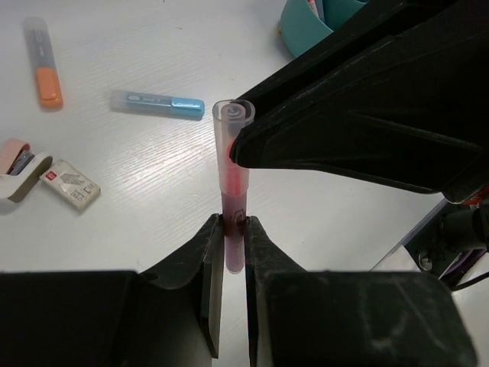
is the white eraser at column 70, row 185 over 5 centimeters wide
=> no
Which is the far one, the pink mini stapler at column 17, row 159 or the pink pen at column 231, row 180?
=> The pink mini stapler is the farther one.
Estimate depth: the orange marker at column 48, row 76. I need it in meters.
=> About 0.340 meters.
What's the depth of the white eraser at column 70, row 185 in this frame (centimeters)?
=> Estimated at 32.0 centimeters.
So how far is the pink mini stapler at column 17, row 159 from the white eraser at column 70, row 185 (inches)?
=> approx 2.2 inches
